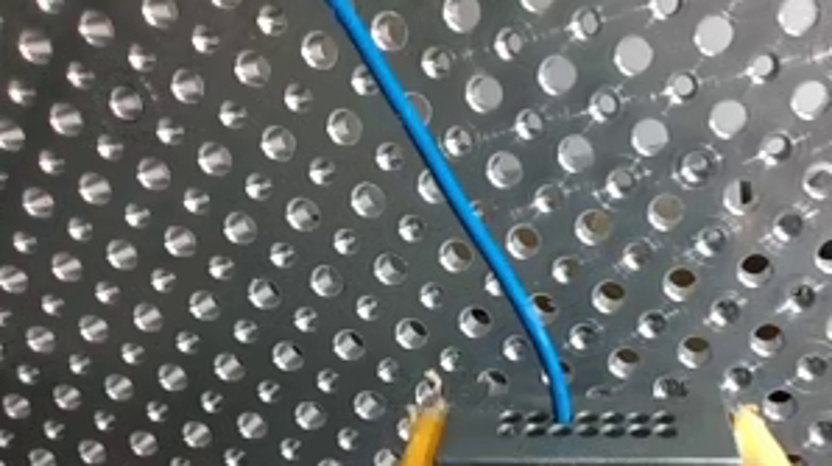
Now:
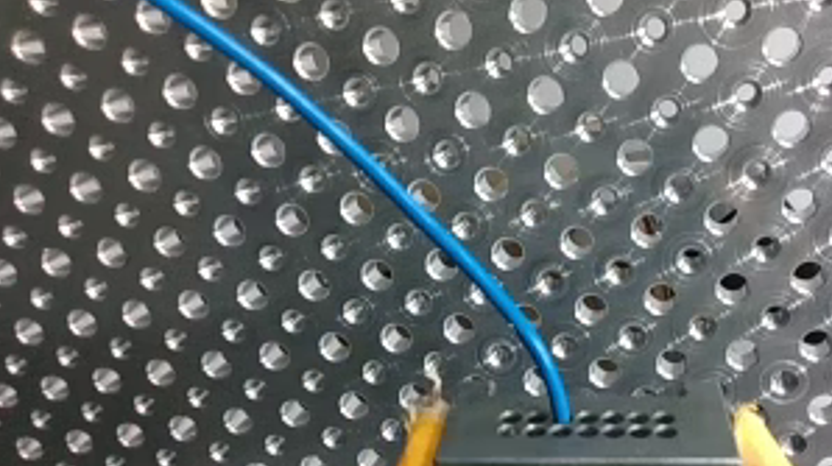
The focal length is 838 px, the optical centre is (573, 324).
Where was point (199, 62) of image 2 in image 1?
[436, 81]
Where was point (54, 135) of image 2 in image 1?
[273, 161]
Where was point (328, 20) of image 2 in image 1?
[578, 33]
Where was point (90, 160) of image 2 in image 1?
[311, 186]
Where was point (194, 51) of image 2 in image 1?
[430, 70]
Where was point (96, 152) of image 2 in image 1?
[316, 177]
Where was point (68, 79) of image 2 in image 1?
[291, 102]
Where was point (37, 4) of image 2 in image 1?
[264, 24]
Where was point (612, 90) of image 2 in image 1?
out of view
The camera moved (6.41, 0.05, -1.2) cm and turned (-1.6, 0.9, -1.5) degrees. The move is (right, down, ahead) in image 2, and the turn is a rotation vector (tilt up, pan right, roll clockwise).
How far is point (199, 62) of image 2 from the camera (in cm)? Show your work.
Same point in image 1: (436, 81)
Lens distortion: small
With the camera's turn undone = (436, 81) rotated by (1.6, -0.9, 1.5) degrees = (428, 51)
Shift in x = 428 - 199 = 229 px
Pixels from centre = 428 - 573 = -145 px
Depth = (focal length × move right - pixels from centre × move ahead) / shift = (838 × 6.41 - (-145) × (-1.2)) / 229 = (5371.58 - 174) / 229 = 5197.58 / 229 = 22.7 cm
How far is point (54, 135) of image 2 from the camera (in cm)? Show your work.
Same point in image 1: (273, 161)
Lens distortion: small
With the camera's turn undone = (273, 161) rotated by (1.6, -0.9, 1.5) degrees = (261, 127)
Shift in x = 261 - 54 = 207 px
Pixels from centre = 261 - 573 = -312 px
Depth = (focal length × move right - pixels from centre × move ahead) / shift = (838 × 6.41 - (-312) × (-1.2)) / 207 = (5371.58 - 374.4) / 207 = 4997.18 / 207 = 24.1 cm
